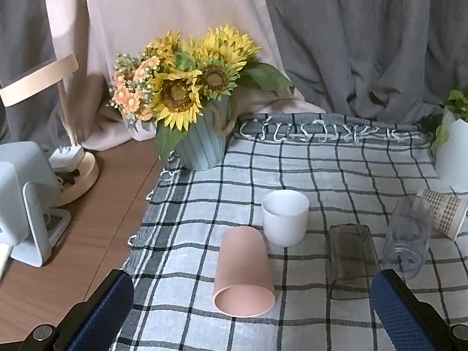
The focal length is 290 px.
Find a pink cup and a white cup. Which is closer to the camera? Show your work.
Pink cup: pixel (242, 272), depth ≈ 31.9 cm
White cup: pixel (284, 217), depth ≈ 38.1 cm
Depths: 31.9 < 38.1
Answer: pink cup
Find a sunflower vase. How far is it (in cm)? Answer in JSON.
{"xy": [203, 148], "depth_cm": 54.6}
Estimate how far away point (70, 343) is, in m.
0.06
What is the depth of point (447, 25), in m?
0.44
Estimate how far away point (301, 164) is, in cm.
58.1
